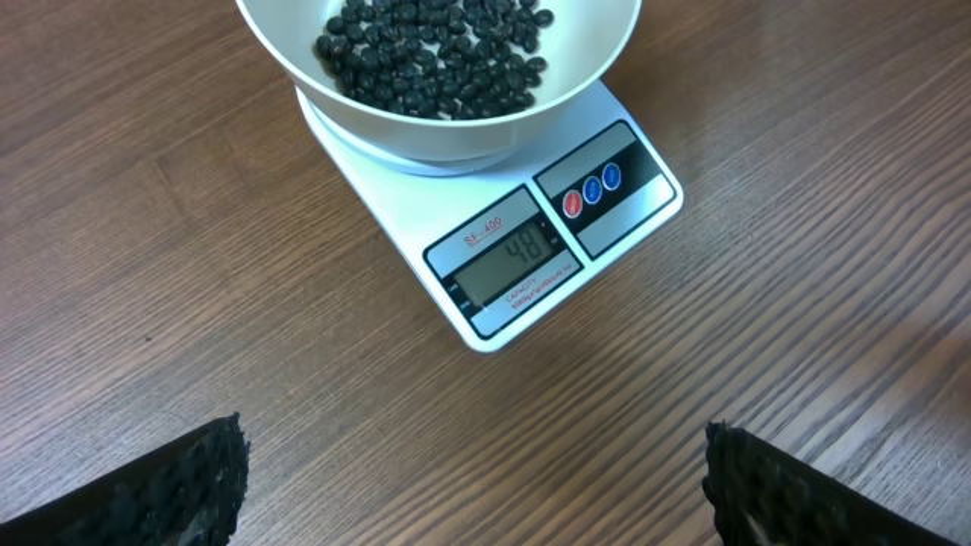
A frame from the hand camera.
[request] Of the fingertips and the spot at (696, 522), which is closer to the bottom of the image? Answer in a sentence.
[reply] The spot at (696, 522) is nearer the bottom of the image than the fingertips.
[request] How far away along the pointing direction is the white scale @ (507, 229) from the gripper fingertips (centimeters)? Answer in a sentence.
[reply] Along the tool axis, the white scale @ (507, 229) sits beyond the tool tip by 17.1 centimeters.
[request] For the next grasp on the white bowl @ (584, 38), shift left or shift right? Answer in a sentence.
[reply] From the hand's current position, the white bowl @ (584, 38) is to the right.
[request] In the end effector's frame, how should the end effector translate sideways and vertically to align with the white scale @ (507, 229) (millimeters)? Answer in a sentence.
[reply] In the gripper frame, pointing the fingers straight at the white scale @ (507, 229) calls for a shift of 11 millimeters right and 20 millimeters down.
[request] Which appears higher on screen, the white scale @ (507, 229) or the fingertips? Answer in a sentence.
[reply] In the picture, the white scale @ (507, 229) appears higher than the fingertips.
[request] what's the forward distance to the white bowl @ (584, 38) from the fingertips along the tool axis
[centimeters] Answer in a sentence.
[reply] Depth-wise, along the approach, the white bowl @ (584, 38) lies in front of the fingers by 19.3 centimeters.
